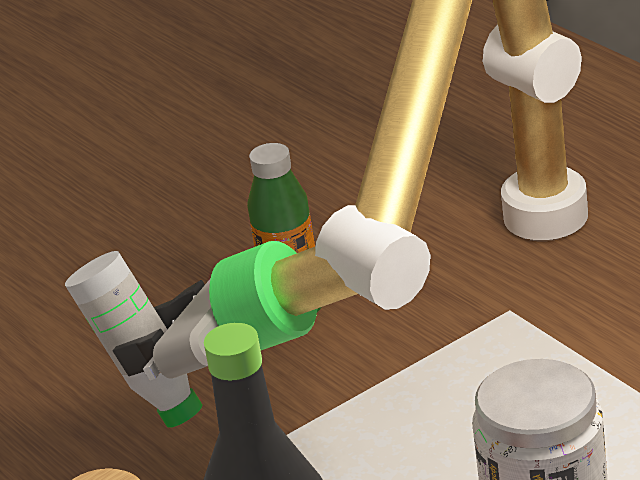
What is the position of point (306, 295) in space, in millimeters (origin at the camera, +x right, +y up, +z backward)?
(-9, -37, -1503)

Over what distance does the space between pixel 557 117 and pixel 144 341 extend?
41.3cm

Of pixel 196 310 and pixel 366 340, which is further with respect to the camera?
pixel 366 340

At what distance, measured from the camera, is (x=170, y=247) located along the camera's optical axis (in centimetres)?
188.2

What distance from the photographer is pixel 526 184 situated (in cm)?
180.7

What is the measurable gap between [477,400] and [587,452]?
76 millimetres

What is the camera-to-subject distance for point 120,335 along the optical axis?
1.580 meters

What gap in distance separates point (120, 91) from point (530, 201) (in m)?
0.479

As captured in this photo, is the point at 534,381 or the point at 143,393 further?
the point at 143,393

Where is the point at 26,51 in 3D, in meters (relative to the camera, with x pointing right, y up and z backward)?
(-0.284, 0.183, -2.201)

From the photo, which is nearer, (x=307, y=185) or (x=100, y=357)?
(x=100, y=357)

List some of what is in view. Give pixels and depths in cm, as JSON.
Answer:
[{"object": "jar", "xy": [539, 424], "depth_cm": 140.4}]

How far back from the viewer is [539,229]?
71.19 inches

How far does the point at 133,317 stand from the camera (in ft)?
5.179

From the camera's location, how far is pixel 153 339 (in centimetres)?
154.5

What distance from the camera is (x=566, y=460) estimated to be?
1410mm

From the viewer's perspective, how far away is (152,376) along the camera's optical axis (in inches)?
60.04

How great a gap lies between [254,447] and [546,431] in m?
0.219
